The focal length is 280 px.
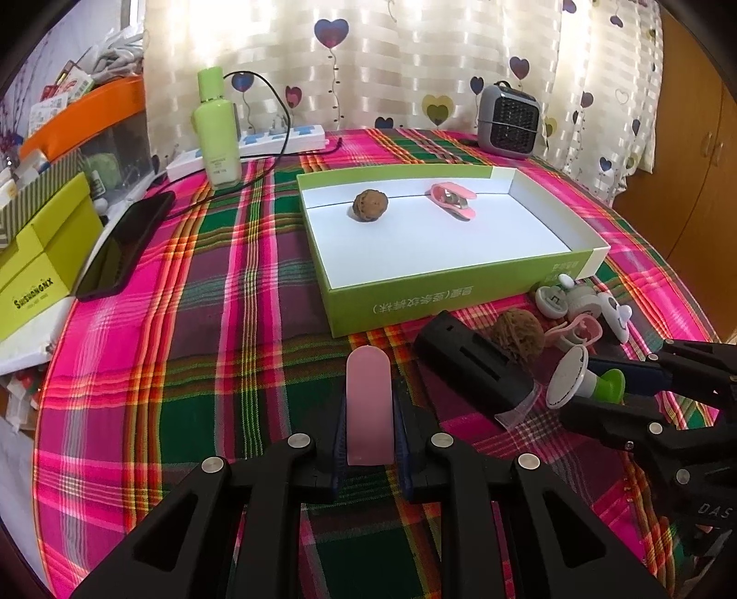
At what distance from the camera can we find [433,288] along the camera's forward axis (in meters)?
0.144

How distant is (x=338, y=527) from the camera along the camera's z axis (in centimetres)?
9.2

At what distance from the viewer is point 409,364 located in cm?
14.4

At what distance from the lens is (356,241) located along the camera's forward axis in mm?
209

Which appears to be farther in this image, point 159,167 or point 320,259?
point 159,167

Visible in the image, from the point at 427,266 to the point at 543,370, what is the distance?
104 mm

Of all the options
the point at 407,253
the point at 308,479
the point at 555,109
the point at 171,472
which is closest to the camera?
the point at 308,479

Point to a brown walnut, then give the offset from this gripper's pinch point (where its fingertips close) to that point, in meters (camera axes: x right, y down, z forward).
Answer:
[369,206], offset (0.001, -0.118, 0.081)

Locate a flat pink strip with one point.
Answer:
(369, 406)

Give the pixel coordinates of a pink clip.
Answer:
(452, 201)

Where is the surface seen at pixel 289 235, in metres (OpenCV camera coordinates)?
(-0.062, -0.062, 0.213)

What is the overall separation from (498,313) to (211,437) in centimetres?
17.9

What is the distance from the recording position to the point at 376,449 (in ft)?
0.324

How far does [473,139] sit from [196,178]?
50.6 centimetres

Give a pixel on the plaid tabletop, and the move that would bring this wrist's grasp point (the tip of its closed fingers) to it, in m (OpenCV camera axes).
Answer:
[193, 323], offset (-0.111, -0.029, 0.026)

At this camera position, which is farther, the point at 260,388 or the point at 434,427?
the point at 260,388

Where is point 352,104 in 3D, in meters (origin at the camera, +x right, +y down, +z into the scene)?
(-0.031, -0.403, 0.440)

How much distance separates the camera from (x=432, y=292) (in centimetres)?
14.7

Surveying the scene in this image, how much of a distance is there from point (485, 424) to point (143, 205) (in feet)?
1.304

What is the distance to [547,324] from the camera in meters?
0.162

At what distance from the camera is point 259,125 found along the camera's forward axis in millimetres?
442

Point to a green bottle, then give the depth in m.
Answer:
(216, 129), 0.230 m

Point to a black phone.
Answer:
(124, 244)
